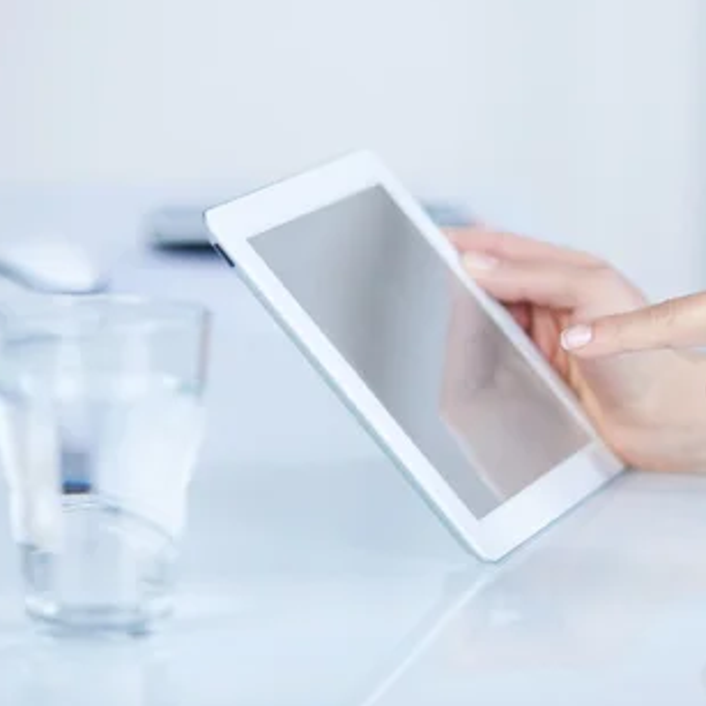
Taking its longest dimension, the drinking glass measures about 11.3 centimeters.
The width of the drinking glass is 6.7 centimeters.
In the real scene, the tablet located at column 415, row 350 and the drinking glass located at column 100, row 451 are separated by 21.8 centimeters, point to point.
Looking at the drinking glass and the tablet located at column 415, row 350, the camera sits closer to the drinking glass.
